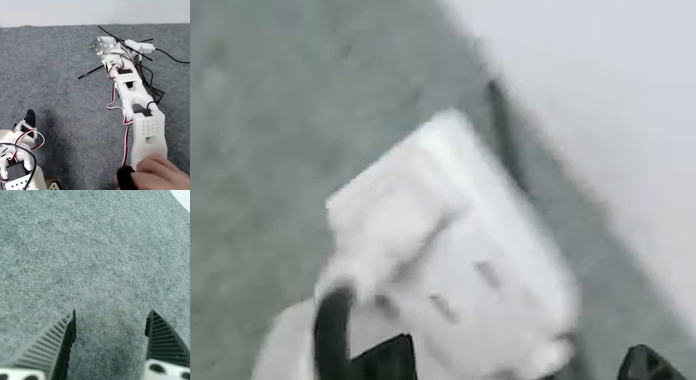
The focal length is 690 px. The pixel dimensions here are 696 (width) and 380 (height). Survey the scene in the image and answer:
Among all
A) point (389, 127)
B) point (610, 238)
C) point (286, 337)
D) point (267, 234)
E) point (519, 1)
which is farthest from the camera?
point (610, 238)

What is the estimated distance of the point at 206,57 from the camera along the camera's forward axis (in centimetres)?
18.8

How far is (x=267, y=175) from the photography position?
186mm

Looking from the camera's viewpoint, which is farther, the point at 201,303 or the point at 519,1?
the point at 519,1

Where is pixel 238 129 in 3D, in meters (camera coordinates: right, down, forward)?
(-0.053, -0.016, 0.186)

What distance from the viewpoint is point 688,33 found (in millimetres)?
228

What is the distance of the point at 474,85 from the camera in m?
0.254

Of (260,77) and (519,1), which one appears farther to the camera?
(519,1)

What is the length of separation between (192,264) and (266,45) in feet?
0.227

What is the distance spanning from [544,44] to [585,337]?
0.348 feet

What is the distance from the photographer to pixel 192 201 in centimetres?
17.1

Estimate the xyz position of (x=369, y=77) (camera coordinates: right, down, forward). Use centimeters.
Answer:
(-2.3, -3.5, 22.3)

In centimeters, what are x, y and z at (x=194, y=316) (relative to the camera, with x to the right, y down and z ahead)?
(-5.6, 2.9, 16.1)

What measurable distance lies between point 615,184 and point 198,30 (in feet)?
0.514

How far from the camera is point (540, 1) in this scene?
24.4 cm

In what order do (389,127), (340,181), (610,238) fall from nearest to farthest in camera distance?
(340,181)
(389,127)
(610,238)

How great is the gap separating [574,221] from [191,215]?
0.143 metres

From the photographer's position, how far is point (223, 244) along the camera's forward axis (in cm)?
17.1

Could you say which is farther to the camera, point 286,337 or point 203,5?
point 203,5

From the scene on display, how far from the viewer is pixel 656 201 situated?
0.264 m

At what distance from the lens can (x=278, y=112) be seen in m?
0.196

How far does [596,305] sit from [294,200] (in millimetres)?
121
